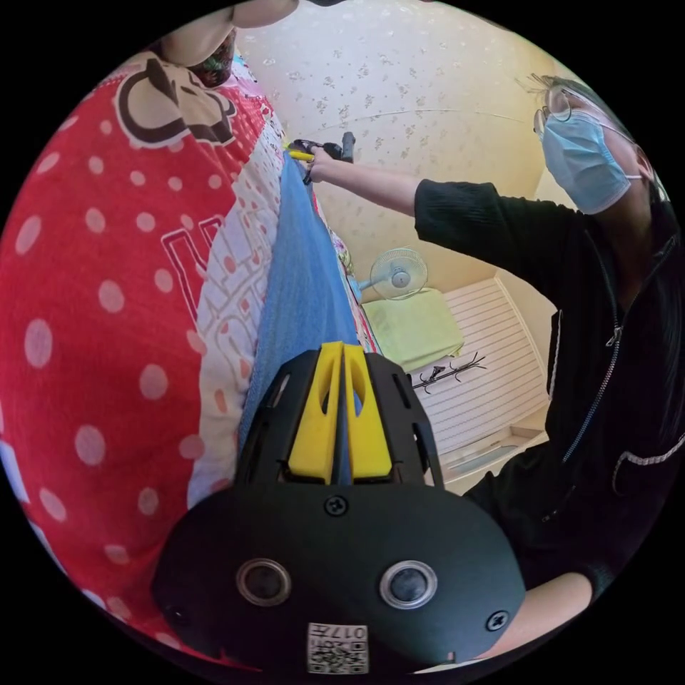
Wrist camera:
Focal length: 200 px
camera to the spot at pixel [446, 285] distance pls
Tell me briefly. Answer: The depth is 2.37 m.
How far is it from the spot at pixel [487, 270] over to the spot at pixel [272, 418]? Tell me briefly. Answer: 3.12 m
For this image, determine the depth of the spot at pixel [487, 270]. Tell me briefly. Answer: Around 2.22 m.
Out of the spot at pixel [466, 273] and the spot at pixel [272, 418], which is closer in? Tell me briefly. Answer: That would be the spot at pixel [272, 418].
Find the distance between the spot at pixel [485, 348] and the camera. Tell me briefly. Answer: Depth: 2.22 m.
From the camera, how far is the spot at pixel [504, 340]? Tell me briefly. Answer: 2.19 m.
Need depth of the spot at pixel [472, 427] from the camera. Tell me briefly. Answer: About 2.00 m.
